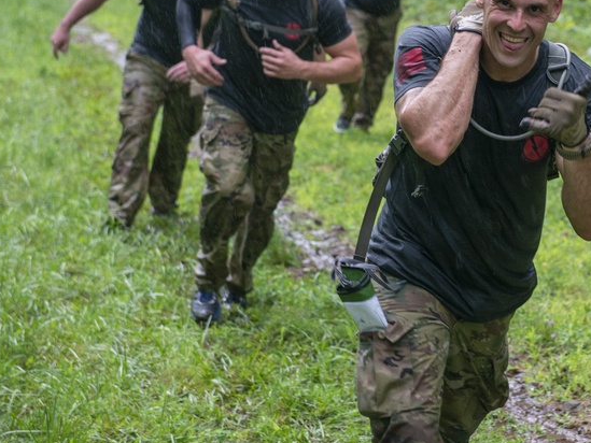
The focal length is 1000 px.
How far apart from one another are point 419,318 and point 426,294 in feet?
0.35

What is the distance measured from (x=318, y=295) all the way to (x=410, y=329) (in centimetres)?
306

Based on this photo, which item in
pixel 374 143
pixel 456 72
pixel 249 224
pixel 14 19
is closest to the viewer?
pixel 456 72

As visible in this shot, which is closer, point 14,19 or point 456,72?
point 456,72

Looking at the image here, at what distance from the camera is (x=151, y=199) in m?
7.81

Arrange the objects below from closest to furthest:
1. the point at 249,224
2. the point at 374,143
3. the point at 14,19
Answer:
the point at 249,224
the point at 374,143
the point at 14,19

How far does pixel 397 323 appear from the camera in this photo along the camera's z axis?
3379 millimetres

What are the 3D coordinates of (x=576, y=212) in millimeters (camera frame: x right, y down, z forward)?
(929, -30, 3250)

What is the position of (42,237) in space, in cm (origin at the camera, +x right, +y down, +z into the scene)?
(-177, 11, 713)

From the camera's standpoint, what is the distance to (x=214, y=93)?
5.96m

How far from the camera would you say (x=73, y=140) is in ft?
31.4

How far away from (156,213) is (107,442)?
334cm

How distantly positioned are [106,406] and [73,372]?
0.32 m

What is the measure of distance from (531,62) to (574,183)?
47 centimetres

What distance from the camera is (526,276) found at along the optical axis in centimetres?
363

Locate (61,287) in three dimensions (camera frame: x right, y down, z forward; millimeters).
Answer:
(-1450, 411, 6329)

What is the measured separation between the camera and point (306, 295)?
6.38 m

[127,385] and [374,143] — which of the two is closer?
[127,385]

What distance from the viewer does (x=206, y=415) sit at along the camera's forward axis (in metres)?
5.06

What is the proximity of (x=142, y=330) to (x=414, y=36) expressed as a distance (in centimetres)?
300

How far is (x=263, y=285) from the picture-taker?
664 cm

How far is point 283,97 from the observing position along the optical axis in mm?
5922

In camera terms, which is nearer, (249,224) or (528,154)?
(528,154)
